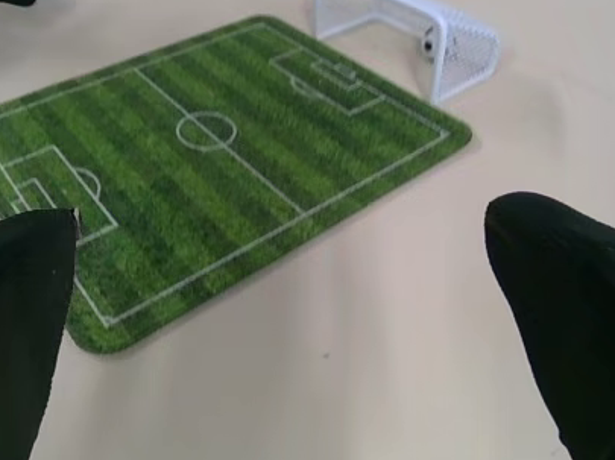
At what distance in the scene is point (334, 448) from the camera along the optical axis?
208 millimetres

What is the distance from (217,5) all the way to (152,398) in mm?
326

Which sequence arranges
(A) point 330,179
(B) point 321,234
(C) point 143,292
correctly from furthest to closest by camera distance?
(A) point 330,179
(B) point 321,234
(C) point 143,292

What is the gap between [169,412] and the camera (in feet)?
0.702

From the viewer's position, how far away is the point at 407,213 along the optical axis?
289 mm

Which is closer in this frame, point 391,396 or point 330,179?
point 391,396

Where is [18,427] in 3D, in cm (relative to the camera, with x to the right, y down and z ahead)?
(-3.6, 2.5, 7.5)

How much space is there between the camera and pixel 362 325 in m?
0.243

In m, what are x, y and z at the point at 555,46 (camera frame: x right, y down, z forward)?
(0.168, -0.125, 0.409)

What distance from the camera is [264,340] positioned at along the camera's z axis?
9.29 inches

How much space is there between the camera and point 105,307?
24.2 cm

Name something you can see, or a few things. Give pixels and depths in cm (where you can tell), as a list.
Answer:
- tiny soccer ball (430, 44)
- flat green striped field mat (196, 163): 30.8 cm

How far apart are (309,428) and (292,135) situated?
166 mm

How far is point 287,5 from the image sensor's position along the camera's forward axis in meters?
0.447

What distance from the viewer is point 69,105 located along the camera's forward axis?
0.341 m

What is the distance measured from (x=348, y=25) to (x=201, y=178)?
190 mm

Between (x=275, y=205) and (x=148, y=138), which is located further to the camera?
(x=148, y=138)

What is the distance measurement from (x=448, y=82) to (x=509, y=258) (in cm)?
27.9
